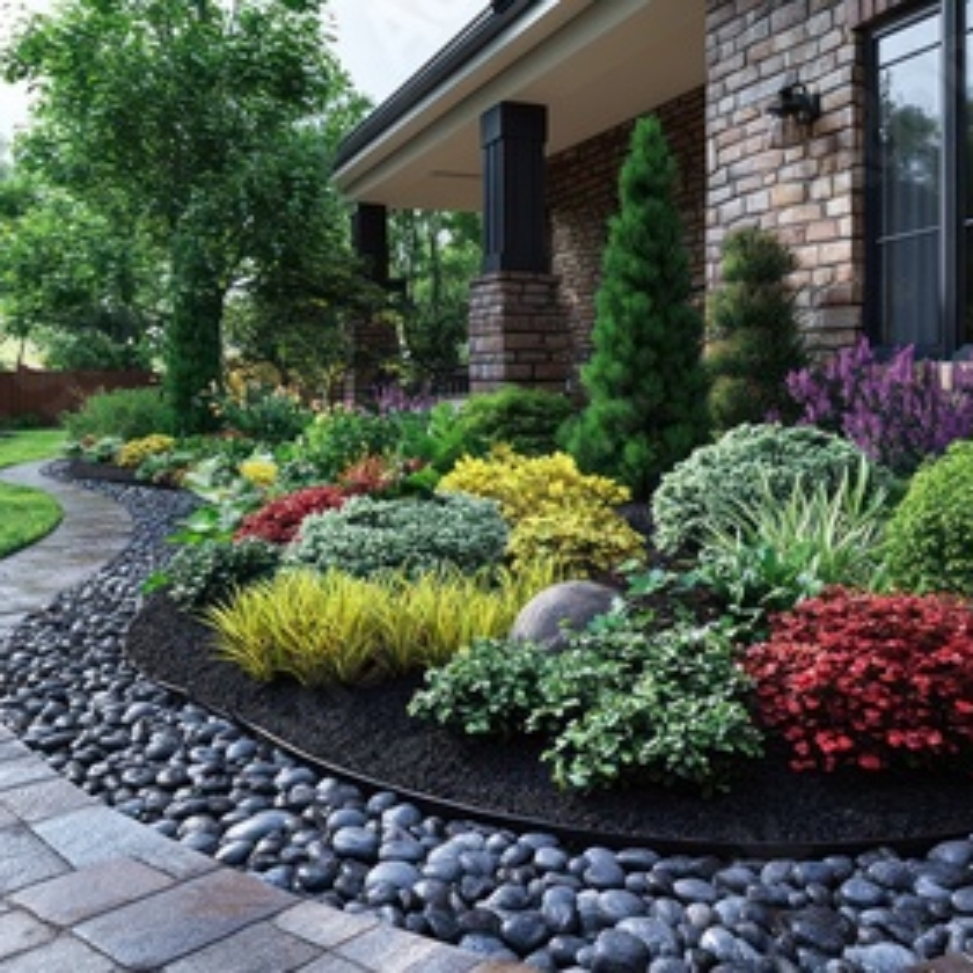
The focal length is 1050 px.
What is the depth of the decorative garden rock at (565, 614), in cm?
317.8
